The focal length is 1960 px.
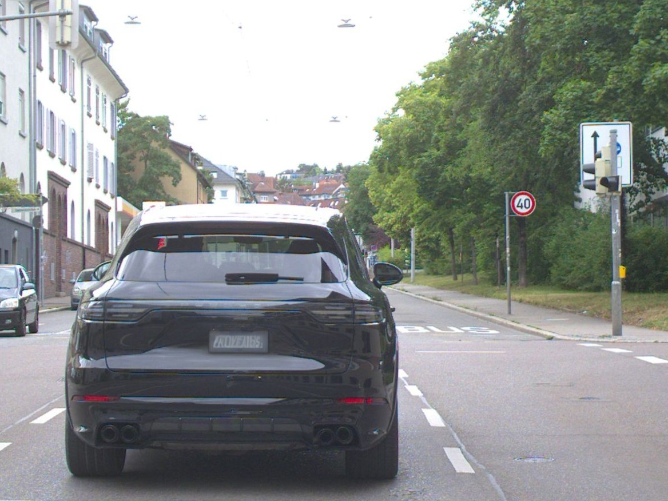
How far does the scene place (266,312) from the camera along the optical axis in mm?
10726

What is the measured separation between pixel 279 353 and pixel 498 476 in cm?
215

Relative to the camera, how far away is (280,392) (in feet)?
35.2

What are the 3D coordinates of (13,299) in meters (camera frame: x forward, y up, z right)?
(38.56, -0.95, -6.30)

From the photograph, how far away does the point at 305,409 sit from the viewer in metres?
10.6

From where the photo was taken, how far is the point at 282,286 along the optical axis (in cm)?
1091

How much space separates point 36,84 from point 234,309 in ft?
201

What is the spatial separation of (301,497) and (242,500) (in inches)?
14.4

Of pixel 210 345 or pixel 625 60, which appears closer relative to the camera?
pixel 210 345

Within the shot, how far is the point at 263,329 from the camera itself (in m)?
10.6

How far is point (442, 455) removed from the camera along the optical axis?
1352 centimetres

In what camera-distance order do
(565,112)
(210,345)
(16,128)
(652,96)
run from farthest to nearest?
(16,128) → (565,112) → (652,96) → (210,345)

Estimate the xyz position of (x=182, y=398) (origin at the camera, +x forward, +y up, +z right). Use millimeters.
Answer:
(10710, -805, -825)

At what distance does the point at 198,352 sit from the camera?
1077cm

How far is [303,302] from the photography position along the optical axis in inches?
421

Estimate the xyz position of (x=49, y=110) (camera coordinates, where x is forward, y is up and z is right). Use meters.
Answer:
(73.71, 5.24, -10.71)

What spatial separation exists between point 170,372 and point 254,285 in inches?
25.9

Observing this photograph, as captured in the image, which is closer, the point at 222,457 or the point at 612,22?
the point at 222,457

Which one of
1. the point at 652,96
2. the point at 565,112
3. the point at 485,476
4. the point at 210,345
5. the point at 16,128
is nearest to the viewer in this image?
the point at 210,345

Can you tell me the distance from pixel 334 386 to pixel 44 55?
6365 centimetres

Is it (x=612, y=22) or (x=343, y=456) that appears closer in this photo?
(x=343, y=456)

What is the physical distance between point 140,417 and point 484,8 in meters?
39.6

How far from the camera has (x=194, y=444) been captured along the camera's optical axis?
10885mm
